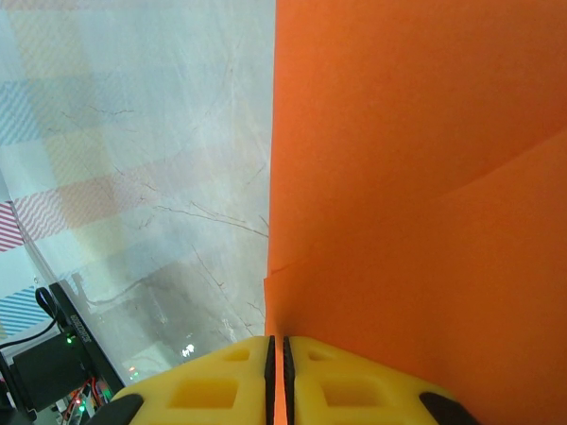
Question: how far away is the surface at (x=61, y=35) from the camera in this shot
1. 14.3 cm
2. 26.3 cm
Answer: 1

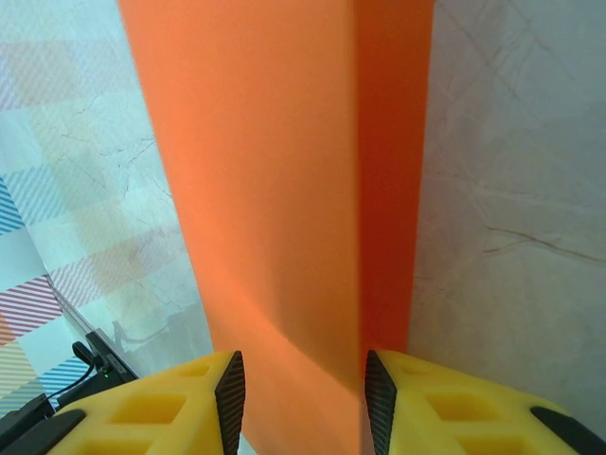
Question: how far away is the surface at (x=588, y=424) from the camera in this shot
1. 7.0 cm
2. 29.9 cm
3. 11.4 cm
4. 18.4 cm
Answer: 1

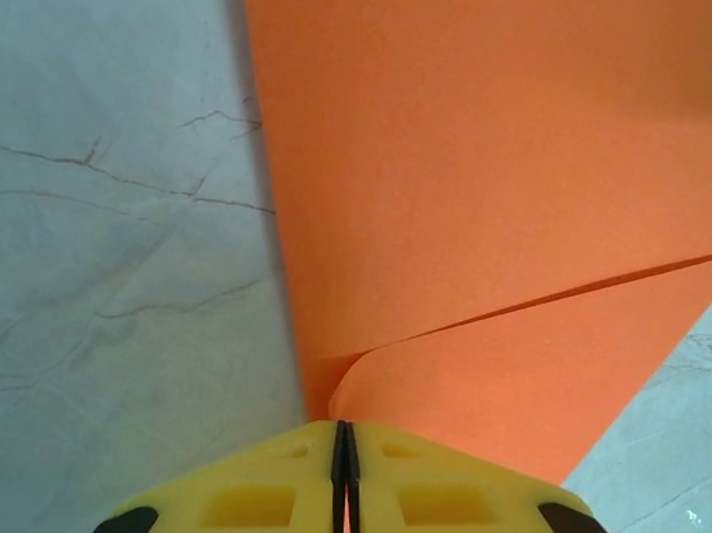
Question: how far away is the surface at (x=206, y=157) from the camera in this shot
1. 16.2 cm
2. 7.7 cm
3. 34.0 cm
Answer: 2

